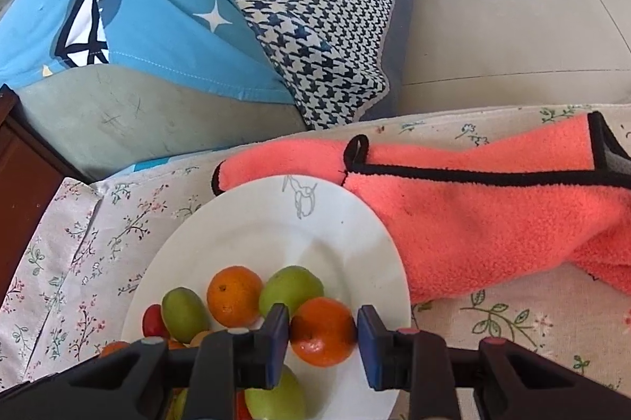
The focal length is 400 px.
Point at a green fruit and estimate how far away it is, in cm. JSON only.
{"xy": [292, 286], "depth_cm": 19.1}
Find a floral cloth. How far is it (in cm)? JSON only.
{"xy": [97, 238], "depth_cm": 38.2}
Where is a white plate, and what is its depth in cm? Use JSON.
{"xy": [268, 224], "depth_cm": 24.9}
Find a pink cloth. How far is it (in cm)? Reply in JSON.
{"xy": [545, 198], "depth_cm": 14.3}
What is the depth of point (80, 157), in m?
0.44
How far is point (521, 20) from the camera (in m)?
0.77
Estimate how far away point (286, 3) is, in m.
0.39
